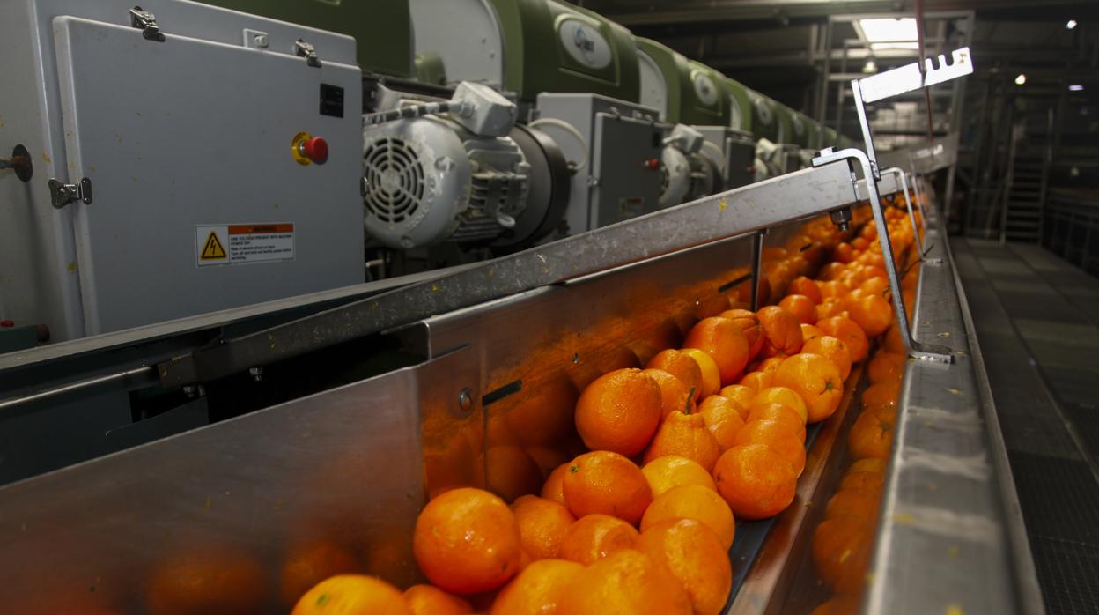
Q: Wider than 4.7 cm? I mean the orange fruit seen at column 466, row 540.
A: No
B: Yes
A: B
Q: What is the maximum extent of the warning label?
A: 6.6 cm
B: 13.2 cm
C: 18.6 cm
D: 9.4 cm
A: B
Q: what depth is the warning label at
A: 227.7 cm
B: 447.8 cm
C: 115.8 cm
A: C
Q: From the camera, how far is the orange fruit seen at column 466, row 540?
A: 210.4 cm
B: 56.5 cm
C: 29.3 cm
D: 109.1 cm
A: B
